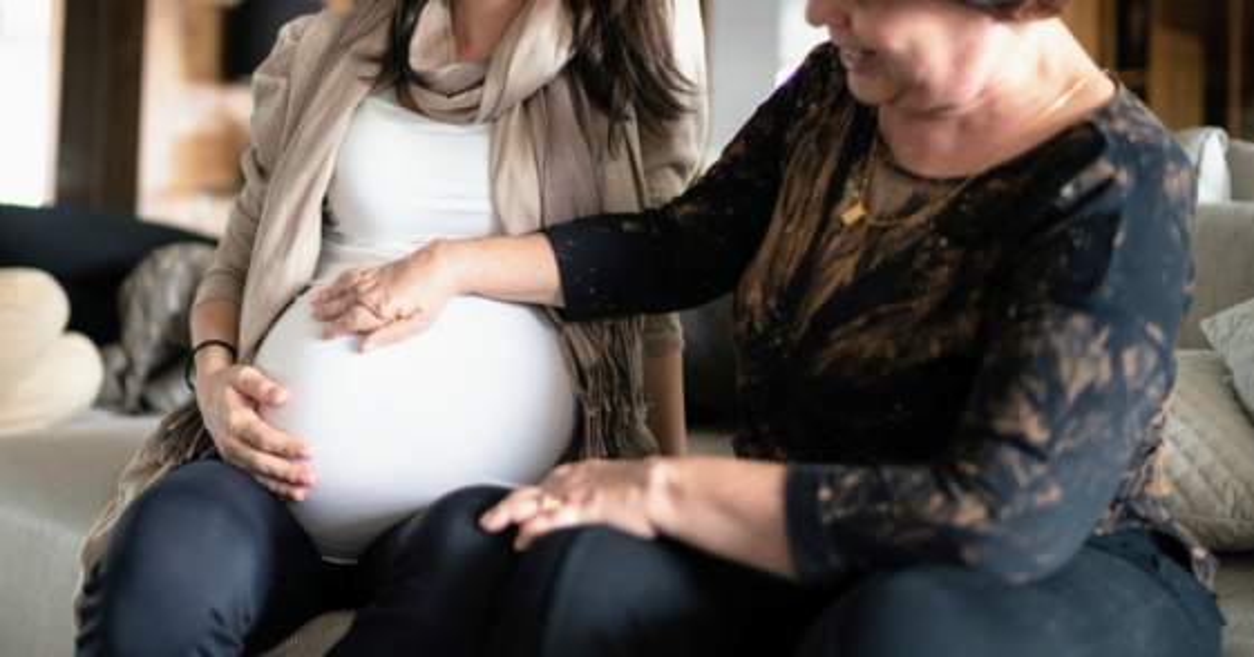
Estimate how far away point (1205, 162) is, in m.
1.48
